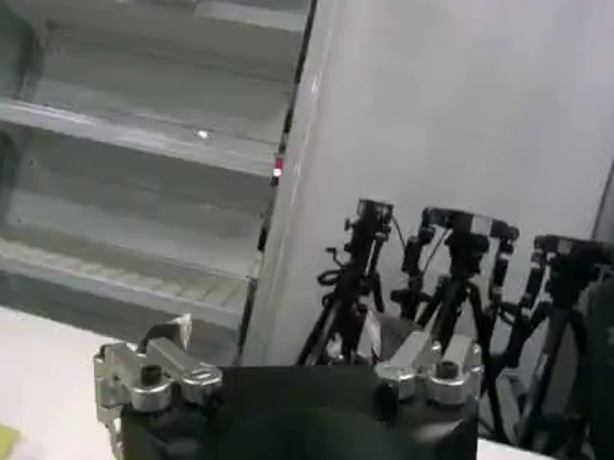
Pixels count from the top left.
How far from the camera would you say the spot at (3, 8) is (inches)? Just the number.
49.5
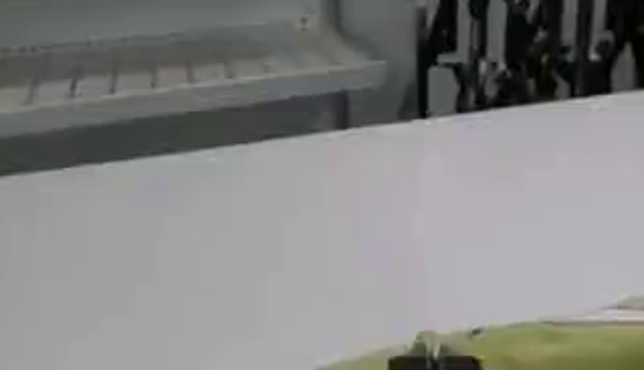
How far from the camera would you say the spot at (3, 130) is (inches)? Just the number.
39.1
